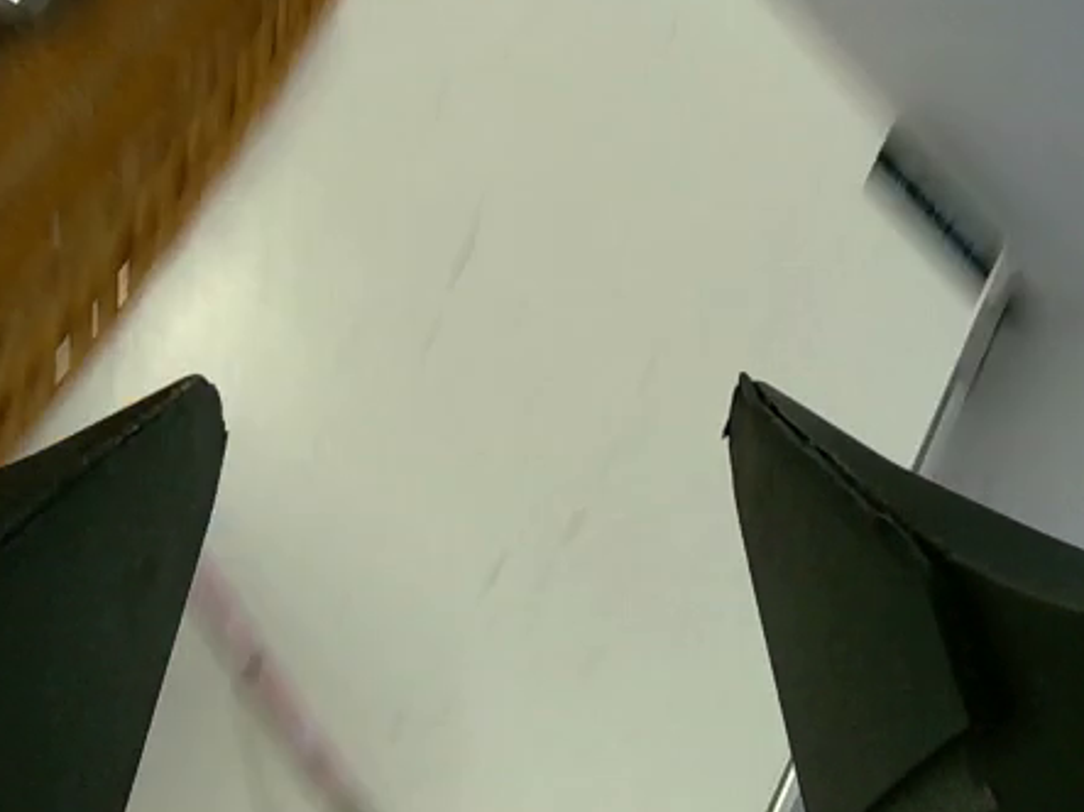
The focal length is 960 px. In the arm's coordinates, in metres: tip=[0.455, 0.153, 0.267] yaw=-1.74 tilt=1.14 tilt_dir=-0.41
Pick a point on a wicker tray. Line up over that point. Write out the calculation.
Wicker tray: at (113, 113)
Going straight down, the gripper lands at: (196, 441)
Error right in the picture ≈ -0.041 m
Error up in the picture ≈ 0.115 m
Picture right, in the arm's axes = (cos(yaw), sin(yaw)) = (cos(-1.74), sin(-1.74)) = (-0.168, -0.986)
Picture up, in the arm's axes = (-sin(yaw), cos(yaw)) = (0.986, -0.168)
Move = error right · picture right + error up · picture up = -0.041 · (-0.168, -0.986) + 0.115 · (0.986, -0.168) = (0.120, 0.021) m
Goal = tip + move = (0.455, 0.153) + (0.120, 0.021) = (0.575, 0.174) m
Distance to move = √(0.120² + 0.021²) = 0.122 m
Lined up before the move (within 0.02 m)? 0.122 ≥ 0.02, so no
